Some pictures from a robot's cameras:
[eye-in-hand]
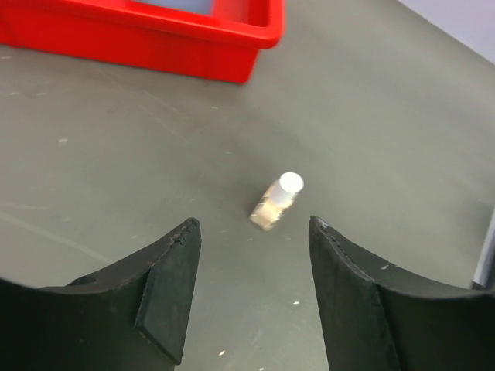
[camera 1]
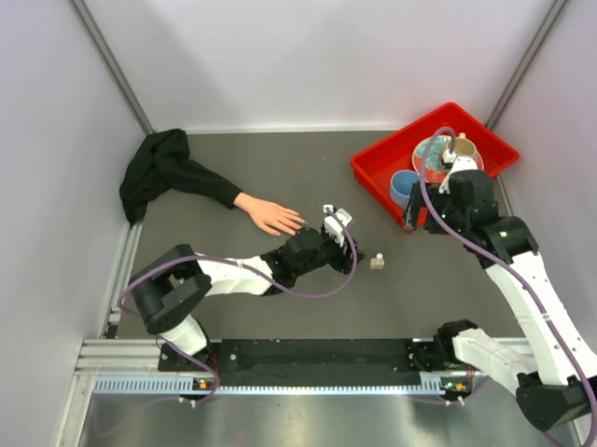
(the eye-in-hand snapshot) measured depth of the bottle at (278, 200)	222 millimeters
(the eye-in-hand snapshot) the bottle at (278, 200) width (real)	20 millimeters
